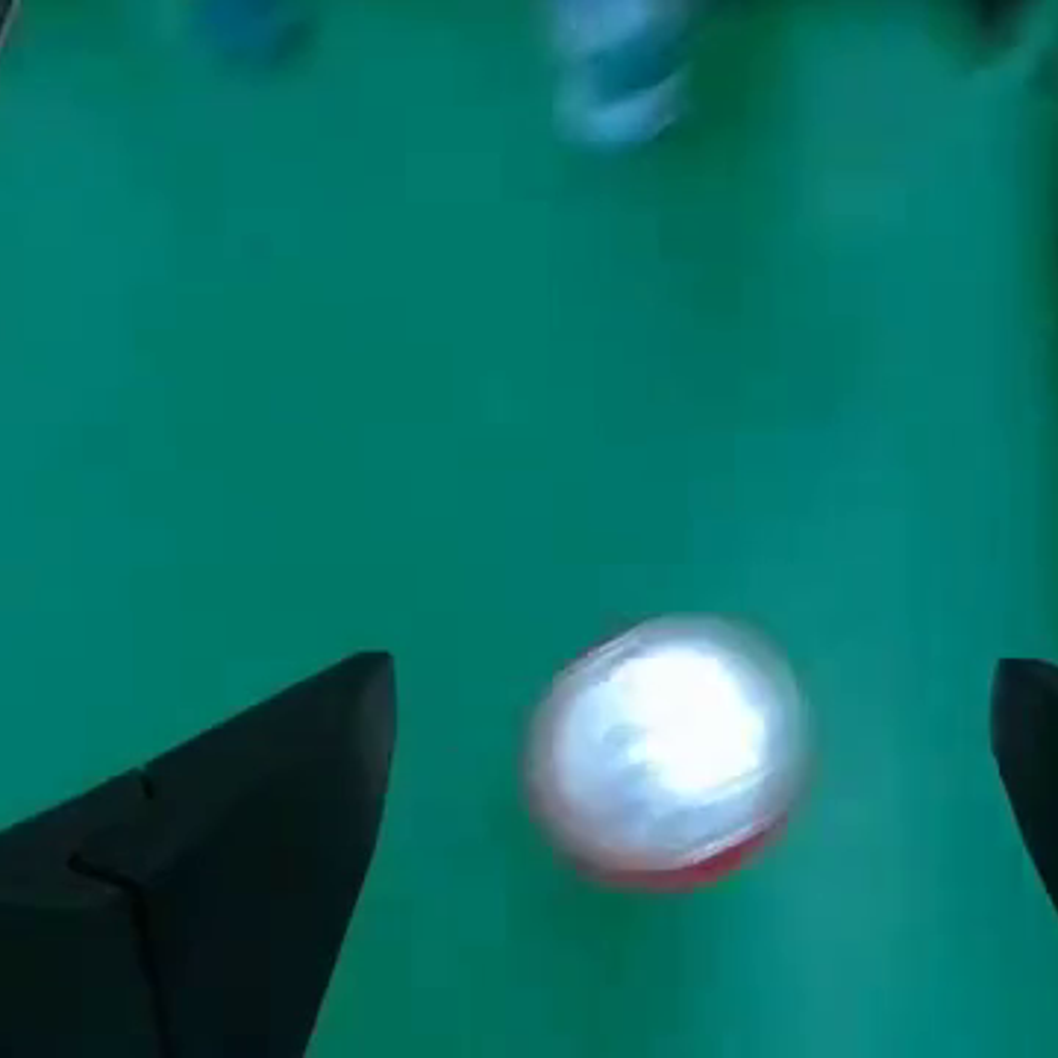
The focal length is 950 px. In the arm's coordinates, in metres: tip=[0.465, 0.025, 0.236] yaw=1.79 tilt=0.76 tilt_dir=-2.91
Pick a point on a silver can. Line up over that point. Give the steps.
Silver can: at (668, 739)
Going straight down, the gripper lands at: (667, 795)
Error right in the picture ≈ 0.000 m
Error up in the picture ≈ 0.011 m
Picture right, in the arm's axes = (cos(yaw), sin(yaw)) = (cos(1.79), sin(1.79)) = (-0.217, 0.976)
Picture up, in the arm's axes = (-sin(yaw), cos(yaw)) = (-0.976, -0.217)
Move = error right × picture right + error up × picture up = 0.000 × (-0.217, 0.976) + 0.011 × (-0.976, -0.217) = (-0.011, -0.002) m
Goal = tip + move = (0.465, 0.025) + (-0.011, -0.002) = (0.454, 0.023) m
Length of the move = √((-0.011)² + (-0.002)²) = 0.011 m
Already lined up (within 0.02 m)? 0.011 < 0.02, so yes
